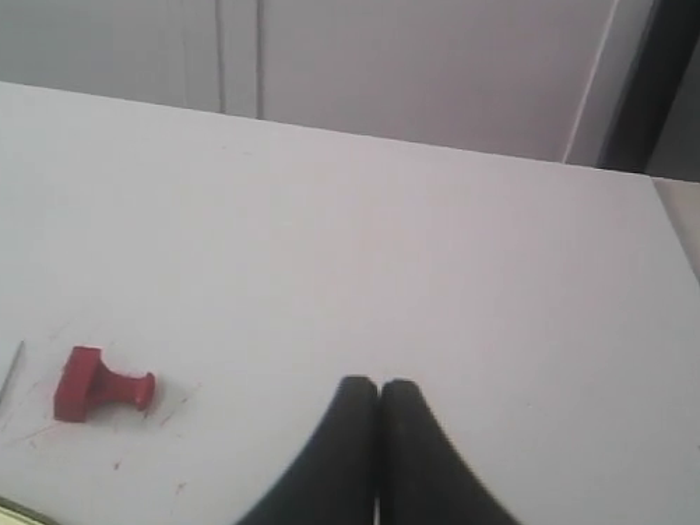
* **closer: point (105, 38) or the stamp at (99, 383):** stamp at (99, 383)
* **closer: point (661, 77) or point (431, 440):** point (431, 440)
* **closer: point (141, 487) or point (531, 348):** point (141, 487)
* **closer: point (294, 83) or point (574, 508):** point (574, 508)
* **straight-line distance the stamp at (99, 383) to point (431, 440) (inches):** 15.2
